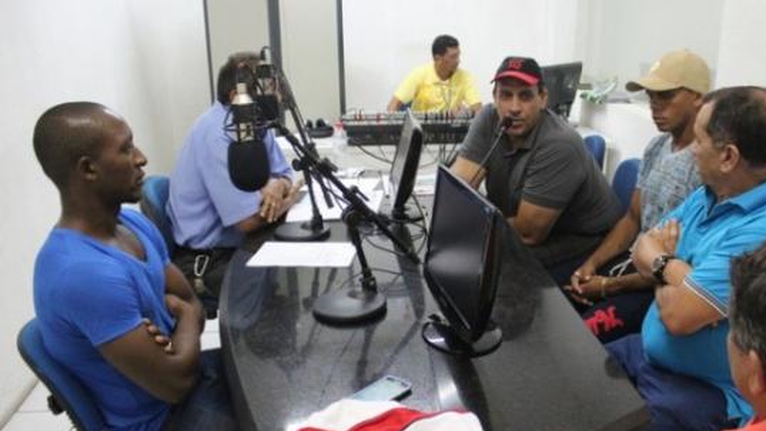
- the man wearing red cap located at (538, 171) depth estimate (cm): 295.1
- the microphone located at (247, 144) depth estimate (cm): 211.6
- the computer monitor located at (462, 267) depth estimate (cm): 195.0
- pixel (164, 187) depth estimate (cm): 308.0
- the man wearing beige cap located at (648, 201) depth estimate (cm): 282.0
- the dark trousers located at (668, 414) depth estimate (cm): 214.1
